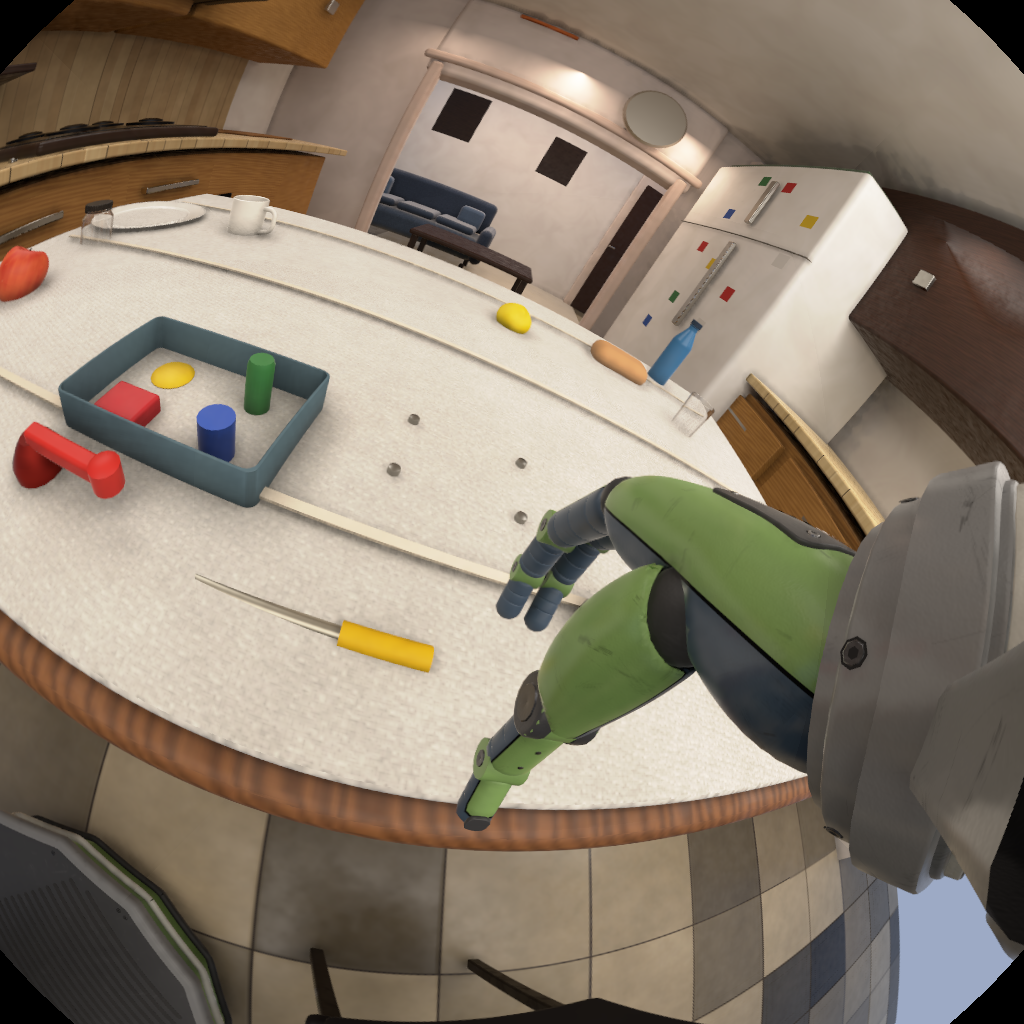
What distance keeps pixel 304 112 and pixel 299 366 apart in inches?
159.25

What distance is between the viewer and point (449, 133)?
354.0 centimetres

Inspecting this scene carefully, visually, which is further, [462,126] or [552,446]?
[462,126]

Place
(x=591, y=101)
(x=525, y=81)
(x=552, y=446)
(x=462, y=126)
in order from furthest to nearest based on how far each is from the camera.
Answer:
(x=462, y=126) > (x=591, y=101) > (x=525, y=81) > (x=552, y=446)

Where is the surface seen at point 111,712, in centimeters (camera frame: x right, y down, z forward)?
(-22.4, 11.2, 12.7)

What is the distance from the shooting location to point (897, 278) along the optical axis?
111.3cm

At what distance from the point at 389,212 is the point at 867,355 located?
14.130 ft

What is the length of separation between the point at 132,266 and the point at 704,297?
104.37 inches

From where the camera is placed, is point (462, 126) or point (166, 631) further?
point (462, 126)

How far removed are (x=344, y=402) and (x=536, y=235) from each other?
556.2cm

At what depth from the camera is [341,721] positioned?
0.19 metres

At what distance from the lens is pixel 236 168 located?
4.045 ft

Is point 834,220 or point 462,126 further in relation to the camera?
point 462,126

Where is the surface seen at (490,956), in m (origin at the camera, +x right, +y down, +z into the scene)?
(-0.051, 1.057, 0.544)

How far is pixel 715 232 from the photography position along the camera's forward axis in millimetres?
2101

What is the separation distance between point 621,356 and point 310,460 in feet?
2.52

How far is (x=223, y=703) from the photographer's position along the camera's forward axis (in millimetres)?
164

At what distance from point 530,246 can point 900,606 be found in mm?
5900

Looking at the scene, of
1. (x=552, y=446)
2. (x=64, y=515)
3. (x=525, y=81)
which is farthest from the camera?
(x=525, y=81)

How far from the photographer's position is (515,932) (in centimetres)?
61.2

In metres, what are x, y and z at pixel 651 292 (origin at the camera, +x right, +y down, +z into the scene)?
(1.112, -1.750, 2.783)

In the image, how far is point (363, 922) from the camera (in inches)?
20.24

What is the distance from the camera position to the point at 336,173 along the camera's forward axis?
7.995 ft
